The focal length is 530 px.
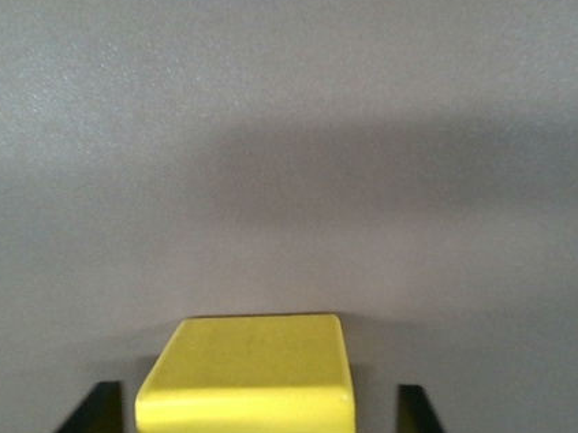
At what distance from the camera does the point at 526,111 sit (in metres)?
0.154

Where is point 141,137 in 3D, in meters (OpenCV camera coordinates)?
(-0.044, -0.024, 0.159)

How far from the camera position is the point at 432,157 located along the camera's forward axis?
6.19 inches

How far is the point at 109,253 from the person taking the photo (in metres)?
0.165

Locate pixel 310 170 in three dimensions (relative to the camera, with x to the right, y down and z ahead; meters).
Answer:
(0.007, -0.014, 0.159)

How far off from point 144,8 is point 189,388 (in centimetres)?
10.6

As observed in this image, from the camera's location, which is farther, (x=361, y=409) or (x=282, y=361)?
(x=361, y=409)

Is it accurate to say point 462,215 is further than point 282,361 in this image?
Yes

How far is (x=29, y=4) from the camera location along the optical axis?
0.503 feet

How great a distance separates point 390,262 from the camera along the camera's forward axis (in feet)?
0.534

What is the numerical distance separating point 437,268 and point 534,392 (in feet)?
0.174

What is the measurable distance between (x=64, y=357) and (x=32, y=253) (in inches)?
1.38

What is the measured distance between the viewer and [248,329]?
0.510ft

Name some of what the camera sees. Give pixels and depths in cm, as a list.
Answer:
- block [245, 406]: 12.0 cm

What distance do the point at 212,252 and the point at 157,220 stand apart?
19 mm

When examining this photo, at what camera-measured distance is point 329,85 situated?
0.507 ft

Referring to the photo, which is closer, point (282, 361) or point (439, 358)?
point (282, 361)

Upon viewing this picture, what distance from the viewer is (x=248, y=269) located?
164mm
